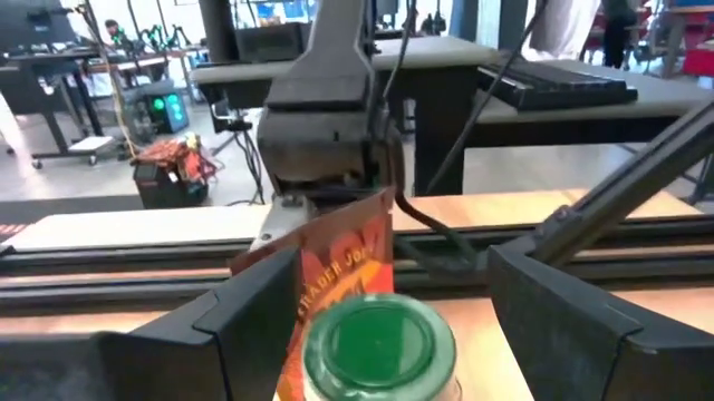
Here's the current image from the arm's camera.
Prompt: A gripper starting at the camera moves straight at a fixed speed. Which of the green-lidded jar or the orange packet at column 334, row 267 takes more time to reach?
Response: the orange packet

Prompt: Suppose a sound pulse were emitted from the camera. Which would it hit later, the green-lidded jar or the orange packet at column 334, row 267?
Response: the orange packet

